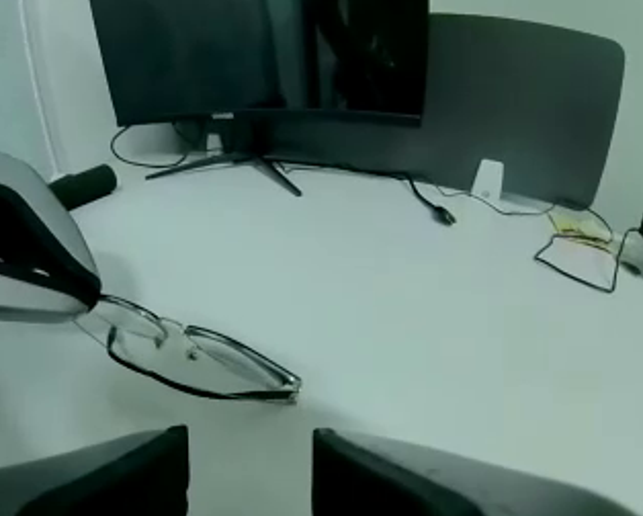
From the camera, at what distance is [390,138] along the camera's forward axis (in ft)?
1.659

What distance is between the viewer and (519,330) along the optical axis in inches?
8.74

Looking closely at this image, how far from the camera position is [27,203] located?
0.386ft

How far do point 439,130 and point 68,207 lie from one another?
0.608 m

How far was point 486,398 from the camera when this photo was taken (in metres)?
0.169

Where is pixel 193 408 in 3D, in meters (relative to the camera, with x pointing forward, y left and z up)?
(0.151, 0.068, -0.085)

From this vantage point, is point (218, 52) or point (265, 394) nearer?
point (265, 394)

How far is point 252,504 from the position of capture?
4.31 inches

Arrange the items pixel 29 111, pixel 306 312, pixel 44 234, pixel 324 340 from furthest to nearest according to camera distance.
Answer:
pixel 29 111, pixel 306 312, pixel 324 340, pixel 44 234

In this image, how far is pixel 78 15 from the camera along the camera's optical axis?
541mm

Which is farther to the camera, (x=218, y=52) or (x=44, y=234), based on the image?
(x=218, y=52)

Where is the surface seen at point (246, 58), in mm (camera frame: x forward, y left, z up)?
(426, 102, 311)

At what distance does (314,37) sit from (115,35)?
429 millimetres

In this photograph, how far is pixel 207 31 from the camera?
0.417 meters

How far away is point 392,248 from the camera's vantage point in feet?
1.057

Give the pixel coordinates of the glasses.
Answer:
(197,359)

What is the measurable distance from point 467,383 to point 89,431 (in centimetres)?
22.4

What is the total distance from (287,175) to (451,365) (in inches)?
16.90
